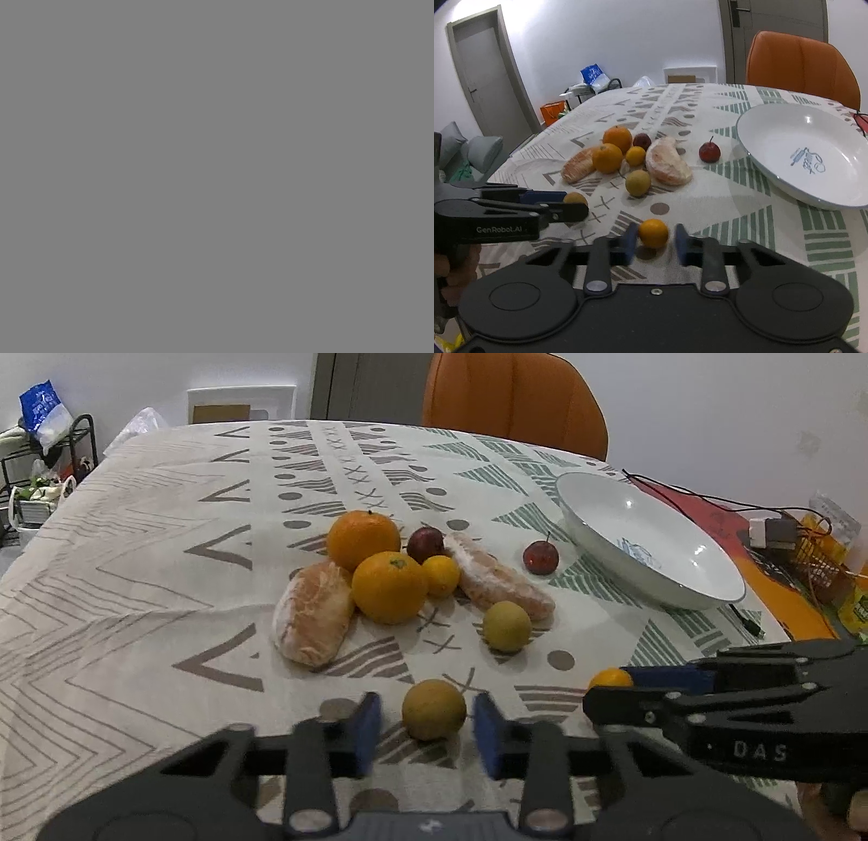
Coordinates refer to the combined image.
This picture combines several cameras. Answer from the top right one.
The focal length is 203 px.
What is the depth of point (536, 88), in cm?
221.1
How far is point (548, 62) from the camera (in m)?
1.869
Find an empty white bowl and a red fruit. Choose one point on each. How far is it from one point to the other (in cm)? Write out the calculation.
Empty white bowl: pixel (773, 130), depth ≈ 24.1 cm
Red fruit: pixel (710, 152), depth ≈ 22.6 cm
Gap in the image plane ≈ 10.6 cm
Depth gap = 24.1 − 22.6 = 1.5 cm
Distance = √(gap in the image plane² + depth gap²) = √(10.6² + 1.5²) = 10.7 cm
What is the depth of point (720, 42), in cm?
126.8
